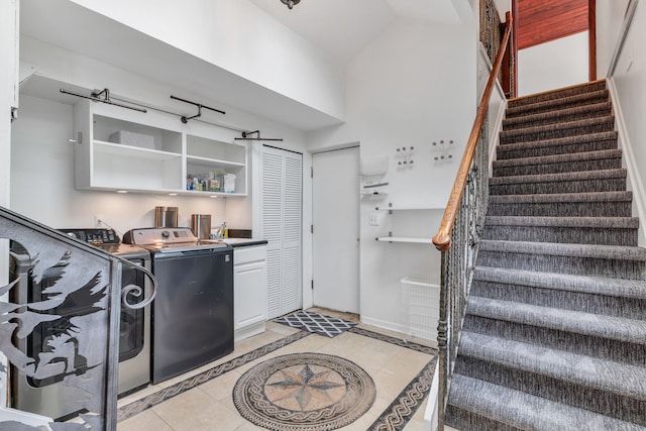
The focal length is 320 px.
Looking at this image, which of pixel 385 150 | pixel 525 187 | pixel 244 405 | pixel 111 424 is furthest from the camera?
pixel 385 150

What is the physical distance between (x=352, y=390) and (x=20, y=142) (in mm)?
2966

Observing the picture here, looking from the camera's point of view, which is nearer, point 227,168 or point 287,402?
point 287,402

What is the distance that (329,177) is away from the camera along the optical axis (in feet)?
13.6

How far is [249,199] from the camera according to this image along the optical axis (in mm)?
3561

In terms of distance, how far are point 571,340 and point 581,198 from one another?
117 cm

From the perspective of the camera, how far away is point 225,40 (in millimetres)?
2453

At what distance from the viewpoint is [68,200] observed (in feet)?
8.27

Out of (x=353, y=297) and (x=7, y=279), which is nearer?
(x=7, y=279)

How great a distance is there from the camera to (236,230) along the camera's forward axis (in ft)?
11.9

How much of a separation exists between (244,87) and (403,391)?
2.72 metres

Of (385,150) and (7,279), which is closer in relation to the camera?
(7,279)

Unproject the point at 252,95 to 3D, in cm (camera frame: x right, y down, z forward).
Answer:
(-65, -112, 297)

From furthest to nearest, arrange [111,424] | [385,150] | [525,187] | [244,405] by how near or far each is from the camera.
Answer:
[385,150] → [525,187] → [244,405] → [111,424]

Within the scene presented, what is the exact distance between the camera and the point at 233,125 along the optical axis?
3.37 m

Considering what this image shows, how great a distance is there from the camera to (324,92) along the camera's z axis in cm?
346

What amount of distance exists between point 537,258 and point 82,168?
3.39 metres

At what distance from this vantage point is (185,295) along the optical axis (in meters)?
2.52

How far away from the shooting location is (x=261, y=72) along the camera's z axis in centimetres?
274

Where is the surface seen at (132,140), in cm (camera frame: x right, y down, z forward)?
(-158, -62, 266)

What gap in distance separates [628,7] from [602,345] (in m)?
2.52

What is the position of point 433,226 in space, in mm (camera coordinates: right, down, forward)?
(1102, 111, 3189)

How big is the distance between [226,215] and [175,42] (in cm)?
197
